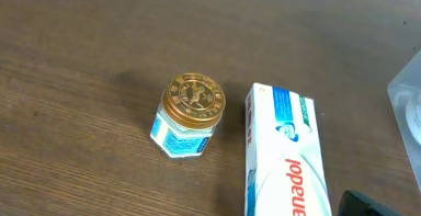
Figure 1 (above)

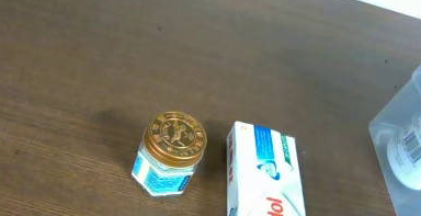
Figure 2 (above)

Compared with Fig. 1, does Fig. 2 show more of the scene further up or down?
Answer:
Up.
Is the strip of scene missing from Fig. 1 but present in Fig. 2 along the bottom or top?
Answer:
Top.
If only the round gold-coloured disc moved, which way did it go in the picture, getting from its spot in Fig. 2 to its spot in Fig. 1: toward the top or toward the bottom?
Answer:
Toward the top.
